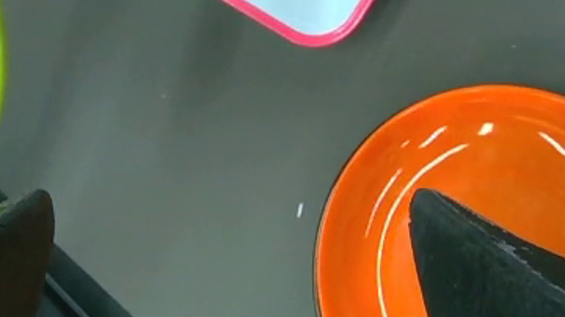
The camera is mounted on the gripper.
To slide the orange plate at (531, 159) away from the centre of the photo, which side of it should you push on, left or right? left
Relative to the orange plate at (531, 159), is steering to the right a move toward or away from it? toward
